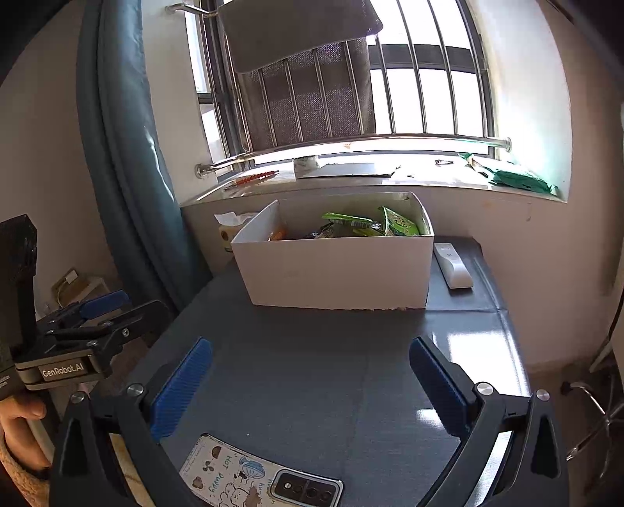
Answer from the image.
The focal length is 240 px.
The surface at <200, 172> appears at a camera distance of 0.85 m.
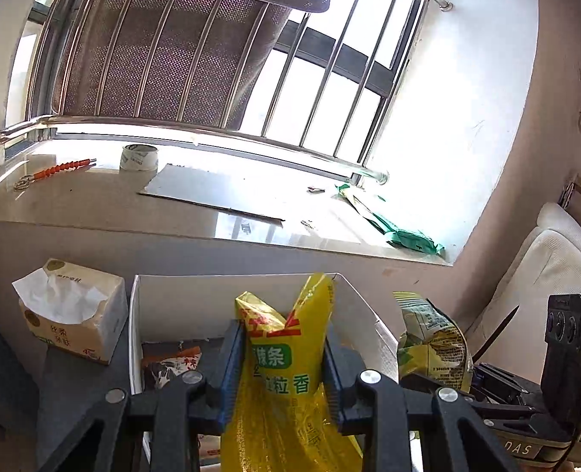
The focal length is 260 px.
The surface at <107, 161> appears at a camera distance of 0.51 m.
